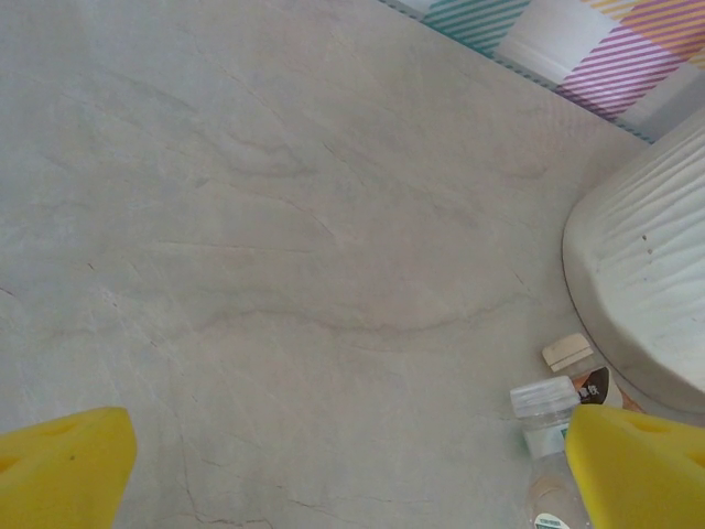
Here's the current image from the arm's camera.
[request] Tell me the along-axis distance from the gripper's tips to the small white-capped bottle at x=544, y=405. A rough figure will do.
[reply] 0.14 m.
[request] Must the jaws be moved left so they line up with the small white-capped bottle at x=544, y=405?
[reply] No.
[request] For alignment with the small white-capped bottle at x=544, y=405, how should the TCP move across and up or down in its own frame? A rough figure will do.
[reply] Right: 0.13 m / down: 0.13 m.
